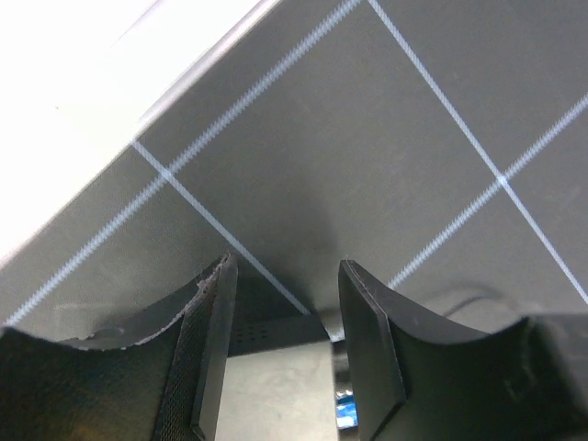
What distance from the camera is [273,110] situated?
0.481 ft

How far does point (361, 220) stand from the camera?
0.527 feet

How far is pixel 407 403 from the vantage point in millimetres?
67

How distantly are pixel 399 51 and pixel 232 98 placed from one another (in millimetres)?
73

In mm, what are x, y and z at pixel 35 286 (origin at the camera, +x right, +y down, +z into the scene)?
(-104, 25, 142)

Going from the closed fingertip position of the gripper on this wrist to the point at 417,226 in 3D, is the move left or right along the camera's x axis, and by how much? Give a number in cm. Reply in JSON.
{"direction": "right", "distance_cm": 6.0}

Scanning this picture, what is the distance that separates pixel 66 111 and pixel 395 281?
6.07 inches

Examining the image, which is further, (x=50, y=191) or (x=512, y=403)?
(x=50, y=191)

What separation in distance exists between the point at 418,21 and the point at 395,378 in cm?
14.3

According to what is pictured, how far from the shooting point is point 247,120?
0.146 metres

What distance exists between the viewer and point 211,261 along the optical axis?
152mm

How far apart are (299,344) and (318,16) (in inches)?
5.02

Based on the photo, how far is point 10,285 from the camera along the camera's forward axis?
0.141 m

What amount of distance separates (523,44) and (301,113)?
106mm

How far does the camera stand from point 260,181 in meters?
0.150

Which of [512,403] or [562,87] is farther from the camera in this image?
[562,87]

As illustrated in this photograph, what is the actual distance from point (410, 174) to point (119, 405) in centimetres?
14.1

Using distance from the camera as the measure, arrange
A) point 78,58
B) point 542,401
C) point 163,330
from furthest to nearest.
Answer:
1. point 78,58
2. point 163,330
3. point 542,401

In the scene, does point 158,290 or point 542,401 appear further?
point 158,290

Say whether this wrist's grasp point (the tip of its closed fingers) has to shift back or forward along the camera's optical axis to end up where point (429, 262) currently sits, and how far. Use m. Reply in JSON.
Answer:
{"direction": "forward", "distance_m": 0.020}

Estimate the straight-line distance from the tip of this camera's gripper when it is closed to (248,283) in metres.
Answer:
0.020

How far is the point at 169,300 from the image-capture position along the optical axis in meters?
0.098

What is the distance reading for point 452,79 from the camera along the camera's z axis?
15.7 centimetres

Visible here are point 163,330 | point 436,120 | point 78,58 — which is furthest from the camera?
point 436,120

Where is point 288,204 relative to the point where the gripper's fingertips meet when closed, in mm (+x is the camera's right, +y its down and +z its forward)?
(1, -26, 5)

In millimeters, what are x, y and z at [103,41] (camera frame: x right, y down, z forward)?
(-72, -68, 134)

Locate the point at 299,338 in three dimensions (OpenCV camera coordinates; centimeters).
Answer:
(0.2, 4.4, 13.5)
